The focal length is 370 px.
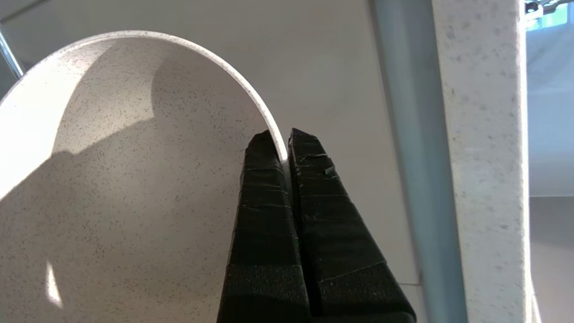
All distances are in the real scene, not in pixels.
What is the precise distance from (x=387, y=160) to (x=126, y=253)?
0.577 ft

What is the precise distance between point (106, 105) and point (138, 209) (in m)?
0.053

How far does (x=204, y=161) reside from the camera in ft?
0.563

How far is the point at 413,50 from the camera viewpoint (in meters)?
0.212

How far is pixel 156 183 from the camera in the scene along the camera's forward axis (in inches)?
7.02

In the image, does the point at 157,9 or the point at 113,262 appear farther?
the point at 157,9

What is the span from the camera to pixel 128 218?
178 millimetres

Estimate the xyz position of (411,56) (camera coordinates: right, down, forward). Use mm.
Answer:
(70, -60, 215)

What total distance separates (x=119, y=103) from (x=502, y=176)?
21.7 cm

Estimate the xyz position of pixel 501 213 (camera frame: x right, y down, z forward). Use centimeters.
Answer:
(13.3, 3.2, 23.8)

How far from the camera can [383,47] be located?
0.724ft

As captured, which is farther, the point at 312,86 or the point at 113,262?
the point at 312,86

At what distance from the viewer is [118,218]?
0.583ft

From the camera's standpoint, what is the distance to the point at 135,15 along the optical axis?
26.6 centimetres

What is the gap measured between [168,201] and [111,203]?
2.9cm

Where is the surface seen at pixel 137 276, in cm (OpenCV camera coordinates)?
(-7.3, 5.6, 17.3)

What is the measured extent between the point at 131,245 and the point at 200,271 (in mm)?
39

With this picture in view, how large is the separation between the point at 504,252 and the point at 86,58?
0.880 ft

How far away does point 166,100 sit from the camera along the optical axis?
16.3 centimetres

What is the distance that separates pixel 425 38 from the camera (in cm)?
20.5

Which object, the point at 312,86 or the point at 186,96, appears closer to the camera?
the point at 186,96
